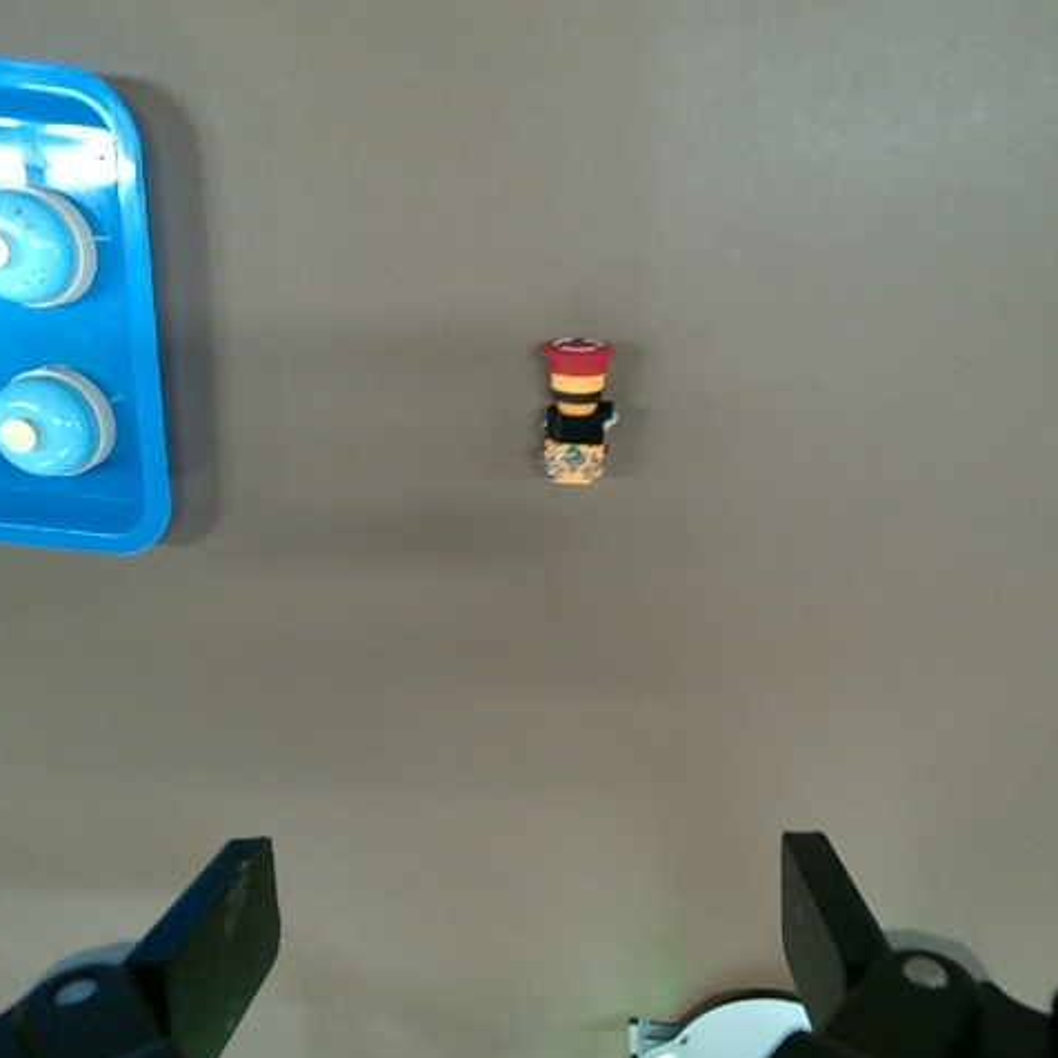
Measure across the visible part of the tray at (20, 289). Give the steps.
Real size ≈ 26.4 cm
Opposite edges: (20, 63), (20, 543)
Size in pixels = 543 - 63 = 480 px
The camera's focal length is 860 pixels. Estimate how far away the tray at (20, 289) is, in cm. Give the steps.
Distance from the camera = focal length · real size / size in pixels = 860 · 26.4 / 480 = 47.3 cm
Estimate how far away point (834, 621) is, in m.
0.535
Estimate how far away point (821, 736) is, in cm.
56.4
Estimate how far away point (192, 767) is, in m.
0.606
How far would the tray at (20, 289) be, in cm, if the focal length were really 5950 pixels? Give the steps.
Distance from the camera = focal length · real size / size in pixels = 5950 · 26.4 / 480 = 327.2 cm
